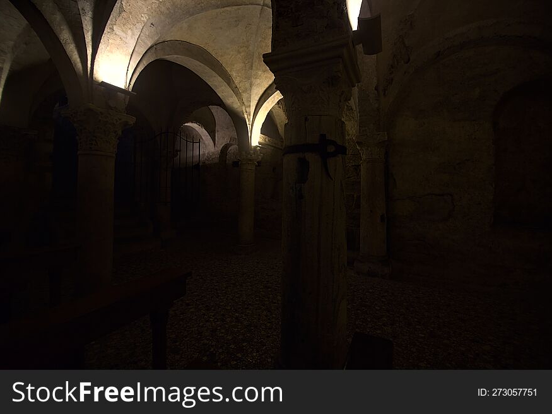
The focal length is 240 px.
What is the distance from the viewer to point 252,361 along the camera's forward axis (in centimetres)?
225

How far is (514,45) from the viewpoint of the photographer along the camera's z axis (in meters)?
3.86

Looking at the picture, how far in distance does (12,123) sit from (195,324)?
7.12 meters

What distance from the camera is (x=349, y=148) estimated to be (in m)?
7.53

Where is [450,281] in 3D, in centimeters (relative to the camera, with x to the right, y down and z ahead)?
(307, 130, 429)

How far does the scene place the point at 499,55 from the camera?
156 inches

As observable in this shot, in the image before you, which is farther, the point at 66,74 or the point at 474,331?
the point at 66,74

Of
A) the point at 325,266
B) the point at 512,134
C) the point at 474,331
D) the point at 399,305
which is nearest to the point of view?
the point at 325,266

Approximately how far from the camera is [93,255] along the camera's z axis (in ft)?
11.5

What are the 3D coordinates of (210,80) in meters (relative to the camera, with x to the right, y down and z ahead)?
(-1.65, -3.18, 6.15)

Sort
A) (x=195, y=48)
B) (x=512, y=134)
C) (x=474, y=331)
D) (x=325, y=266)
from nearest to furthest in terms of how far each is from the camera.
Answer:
(x=325, y=266) → (x=474, y=331) → (x=512, y=134) → (x=195, y=48)

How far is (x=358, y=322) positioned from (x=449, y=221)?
9.02ft

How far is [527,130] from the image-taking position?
158 inches

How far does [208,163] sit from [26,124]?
5.86m

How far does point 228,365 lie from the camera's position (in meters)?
2.21

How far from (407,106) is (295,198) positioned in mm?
4170

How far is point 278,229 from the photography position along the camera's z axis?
917 centimetres

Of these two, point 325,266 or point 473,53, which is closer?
point 325,266

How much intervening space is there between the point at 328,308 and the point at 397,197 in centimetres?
377

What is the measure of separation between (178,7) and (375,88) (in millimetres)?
3728

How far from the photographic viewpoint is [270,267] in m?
5.34

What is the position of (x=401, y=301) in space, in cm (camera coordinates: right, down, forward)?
(183, 139, 357)

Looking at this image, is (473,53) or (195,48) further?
(195,48)
